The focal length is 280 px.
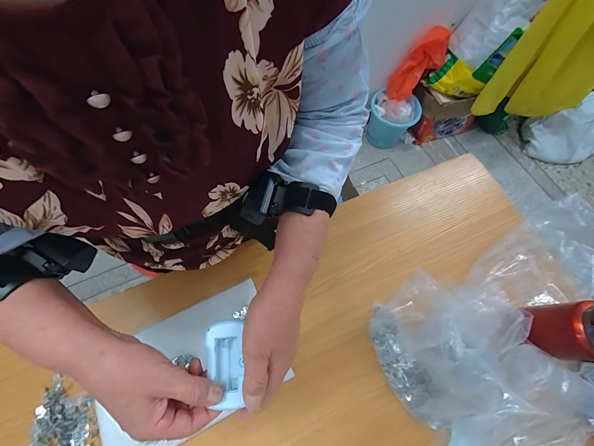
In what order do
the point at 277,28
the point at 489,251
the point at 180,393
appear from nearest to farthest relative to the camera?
1. the point at 277,28
2. the point at 180,393
3. the point at 489,251

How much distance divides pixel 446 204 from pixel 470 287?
22.5cm

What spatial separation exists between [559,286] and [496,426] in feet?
1.086

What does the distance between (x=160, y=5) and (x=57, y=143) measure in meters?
0.095

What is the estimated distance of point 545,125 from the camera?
2.047 metres

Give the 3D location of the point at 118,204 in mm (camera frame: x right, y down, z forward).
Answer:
(-156, -16, 244)

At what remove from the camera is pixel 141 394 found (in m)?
0.247

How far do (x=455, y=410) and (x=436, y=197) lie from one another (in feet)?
1.376

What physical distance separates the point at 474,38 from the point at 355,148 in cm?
144.1

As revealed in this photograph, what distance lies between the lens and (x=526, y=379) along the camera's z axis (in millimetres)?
386

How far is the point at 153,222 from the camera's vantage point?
0.944ft

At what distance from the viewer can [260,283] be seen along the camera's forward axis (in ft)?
1.771

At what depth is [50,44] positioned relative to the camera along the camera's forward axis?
132 mm

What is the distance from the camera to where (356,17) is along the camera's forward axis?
0.788ft

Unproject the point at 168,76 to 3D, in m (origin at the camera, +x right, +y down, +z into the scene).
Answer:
(-0.073, -0.083, 0.159)

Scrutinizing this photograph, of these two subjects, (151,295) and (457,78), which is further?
(457,78)

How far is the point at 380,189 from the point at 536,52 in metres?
1.324

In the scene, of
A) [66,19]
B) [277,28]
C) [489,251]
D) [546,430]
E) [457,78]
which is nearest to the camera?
[66,19]

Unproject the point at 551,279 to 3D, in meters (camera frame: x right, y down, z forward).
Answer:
(0.524, 0.117, 0.574)

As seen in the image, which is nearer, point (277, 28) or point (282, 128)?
point (277, 28)

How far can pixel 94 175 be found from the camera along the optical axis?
7.58 inches

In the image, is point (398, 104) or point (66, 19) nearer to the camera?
point (66, 19)

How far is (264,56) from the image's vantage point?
0.661ft
